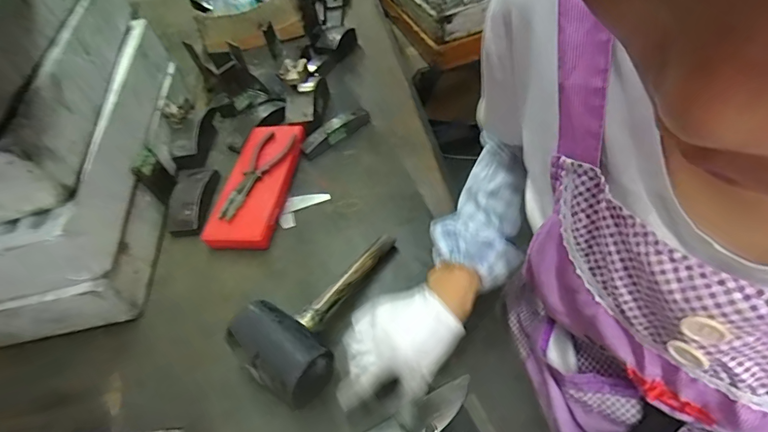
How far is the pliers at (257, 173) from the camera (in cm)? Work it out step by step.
Edges: (294, 134), (222, 219)
True size across the line of sight: about 18.0 cm
Size in the image = sqrt((294 - 222)^2 + (219 - 134)^2) = 111 px
Focal length: about 410 px
Distance = focal length * true size / size in the image = 410 * 18.0 / 111 = 66.5 cm
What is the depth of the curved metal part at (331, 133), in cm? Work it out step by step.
Edges: (302, 152), (367, 111)
True size across the line of sight: about 13.8 cm
Size in the image = sqrt((367 - 302)^2 + (152 - 111)^2) = 77 px
Distance = focal length * true size / size in the image = 410 * 13.8 / 77 = 73.5 cm
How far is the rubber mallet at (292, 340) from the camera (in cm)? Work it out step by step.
Edges: (395, 238), (254, 378)
True size across the line of sight: about 23.9 cm
Size in the image = sqrt((395 - 254)^2 + (378 - 238)^2) = 199 px
Distance = focal length * true size / size in the image = 410 * 23.9 / 199 = 49.2 cm
